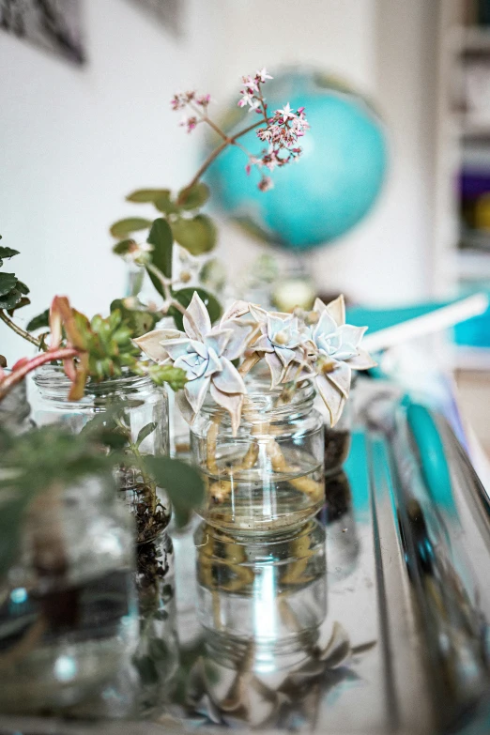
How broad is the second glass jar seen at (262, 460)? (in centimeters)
8.1 centimeters
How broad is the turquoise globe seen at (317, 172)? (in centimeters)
24.1 centimeters
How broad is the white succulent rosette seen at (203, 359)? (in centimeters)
6.6 centimeters
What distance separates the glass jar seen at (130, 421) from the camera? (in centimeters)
58.1 centimeters
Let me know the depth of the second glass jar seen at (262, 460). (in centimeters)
58.3 centimeters
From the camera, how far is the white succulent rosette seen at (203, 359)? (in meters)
0.540 meters
